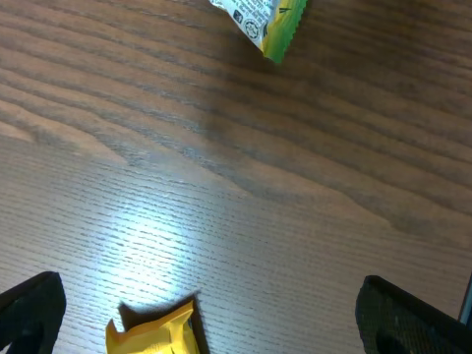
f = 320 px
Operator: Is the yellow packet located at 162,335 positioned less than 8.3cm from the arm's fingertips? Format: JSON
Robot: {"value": false}
